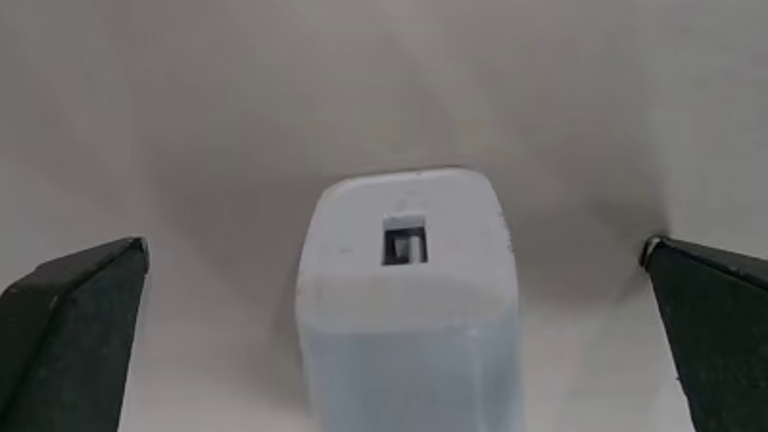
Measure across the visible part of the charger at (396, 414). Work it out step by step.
Real size ≈ 2.4 cm
Opposite edges: (316, 418), (521, 408)
Apparent size = sqrt((521 - 316)^2 + (418 - 408)^2) = 205 px
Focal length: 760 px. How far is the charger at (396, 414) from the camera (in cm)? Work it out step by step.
Depth = focal length * real size / apparent size = 760 * 2.4 / 205 = 8.9 cm
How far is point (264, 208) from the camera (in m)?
0.106
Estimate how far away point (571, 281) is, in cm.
10.5
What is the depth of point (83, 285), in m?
0.080
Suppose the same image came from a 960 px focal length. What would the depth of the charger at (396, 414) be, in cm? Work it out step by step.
Depth = focal length * real size / apparent size = 960 * 2.4 / 205 = 11.2 cm
